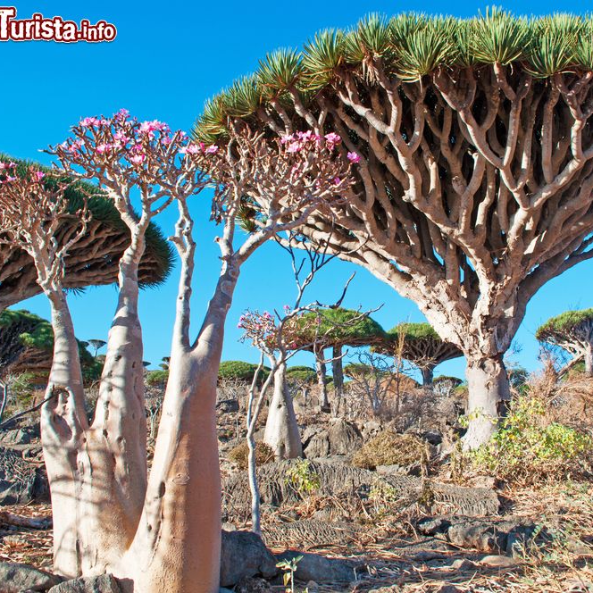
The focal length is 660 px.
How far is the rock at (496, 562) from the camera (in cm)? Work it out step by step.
Opposite edges: (479, 561), (518, 562)
Actual size ≈ 25.7 cm
Size in the image = sqrt((518 - 479)^2 + (562 - 561)^2) = 39 px
Depth = focal length * actual size / size in the image = 660 * 25.7 / 39 = 434.9 cm
